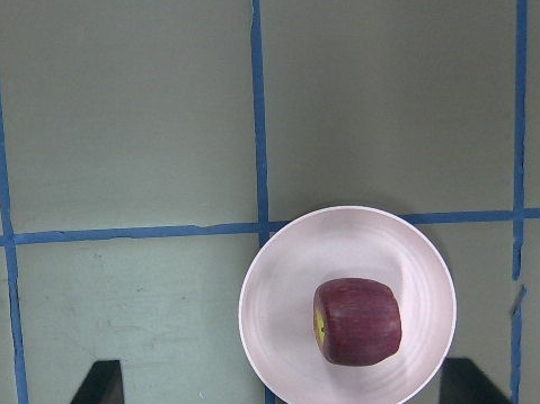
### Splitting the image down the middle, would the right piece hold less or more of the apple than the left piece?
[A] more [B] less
A

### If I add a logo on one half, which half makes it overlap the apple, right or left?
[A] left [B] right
B

